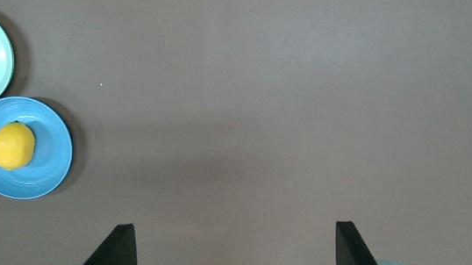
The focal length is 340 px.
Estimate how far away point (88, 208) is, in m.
0.677
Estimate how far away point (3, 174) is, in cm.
66.0
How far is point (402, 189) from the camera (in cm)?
66.4
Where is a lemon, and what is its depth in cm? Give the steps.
Location: (13, 142)
Edge pixels: (5, 169), (21, 123)
Apparent span = sqrt((21 - 5)^2 + (169 - 123)^2) = 49 px
Physical span ≈ 8.7 cm
Depth = focal length * physical span / apparent span = 340 * 8.7 / 49 = 60.4 cm
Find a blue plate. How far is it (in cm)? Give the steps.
Location: (31, 182)
Edge pixels: (23, 97), (23, 198)
Apparent span = 198 - 97 = 101 px
Physical span ≈ 19.7 cm
Depth = focal length * physical span / apparent span = 340 * 19.7 / 101 = 66.3 cm
